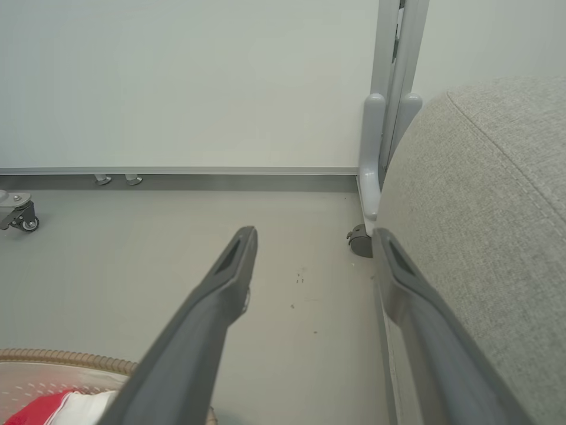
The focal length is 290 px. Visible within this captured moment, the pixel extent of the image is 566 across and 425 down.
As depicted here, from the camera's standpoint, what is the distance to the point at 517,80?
0.731 feet

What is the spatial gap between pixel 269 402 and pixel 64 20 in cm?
69.6

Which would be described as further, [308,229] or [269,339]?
[308,229]

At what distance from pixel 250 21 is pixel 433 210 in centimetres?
44.9

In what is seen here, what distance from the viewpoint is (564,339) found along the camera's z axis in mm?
100

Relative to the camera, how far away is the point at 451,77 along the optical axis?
19.13 inches

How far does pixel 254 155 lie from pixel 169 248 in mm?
260

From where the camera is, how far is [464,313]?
0.491 feet

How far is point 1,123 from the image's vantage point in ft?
2.150

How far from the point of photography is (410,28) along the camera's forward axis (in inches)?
17.82

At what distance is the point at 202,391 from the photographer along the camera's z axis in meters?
0.065

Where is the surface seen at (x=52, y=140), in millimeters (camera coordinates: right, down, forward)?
(-519, -162, 671)

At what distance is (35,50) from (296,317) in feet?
2.227

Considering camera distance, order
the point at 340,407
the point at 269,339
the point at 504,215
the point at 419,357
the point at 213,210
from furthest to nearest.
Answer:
the point at 213,210 → the point at 269,339 → the point at 340,407 → the point at 504,215 → the point at 419,357

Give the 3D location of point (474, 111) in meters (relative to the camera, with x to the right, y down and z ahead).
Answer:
(0.152, -0.080, 0.216)

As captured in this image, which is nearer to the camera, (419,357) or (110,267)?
(419,357)

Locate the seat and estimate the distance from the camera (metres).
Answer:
[545, 235], 0.124 metres

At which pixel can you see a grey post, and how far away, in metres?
[396,89], 0.513 metres

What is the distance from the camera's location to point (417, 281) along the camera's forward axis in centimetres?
8.2
